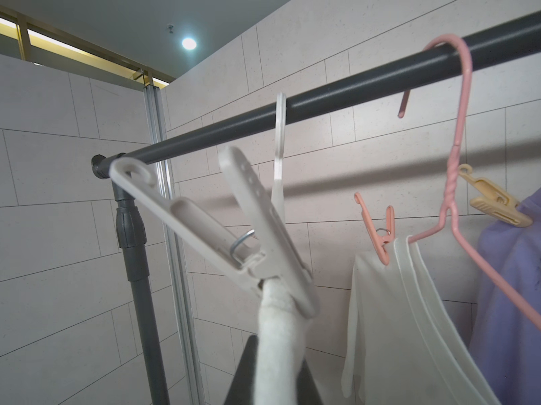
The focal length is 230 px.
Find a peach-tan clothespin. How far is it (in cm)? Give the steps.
Position in the image: (496, 206)
Edges: (483, 212), (501, 187)
Size in the image = sqrt((501 - 483)**2 + (212 - 187)**2) = 31 px
Physical size ~ 3.1 cm
Distance = focal length * physical size / size in the image = 230 * 3.1 / 31 = 23.0 cm
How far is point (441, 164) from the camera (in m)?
0.31
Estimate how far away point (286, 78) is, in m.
0.40
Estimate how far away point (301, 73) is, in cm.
38.8
